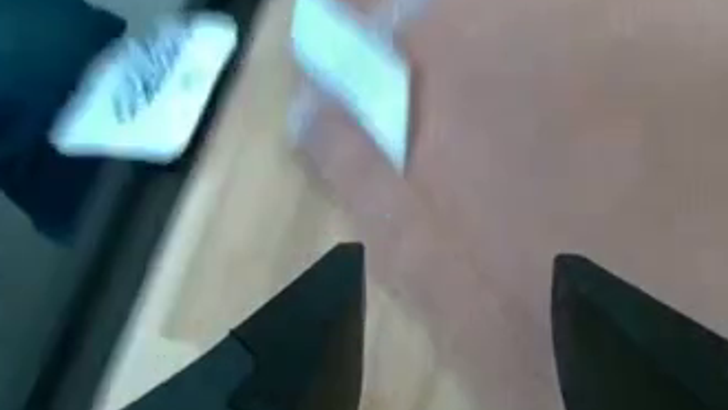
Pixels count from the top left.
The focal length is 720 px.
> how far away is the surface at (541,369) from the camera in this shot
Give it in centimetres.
13.3
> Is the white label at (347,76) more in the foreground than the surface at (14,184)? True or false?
true
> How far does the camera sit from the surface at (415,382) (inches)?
5.3
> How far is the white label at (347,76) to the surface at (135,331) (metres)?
0.070
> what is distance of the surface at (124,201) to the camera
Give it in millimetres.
158
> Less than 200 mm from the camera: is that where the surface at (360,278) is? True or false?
true
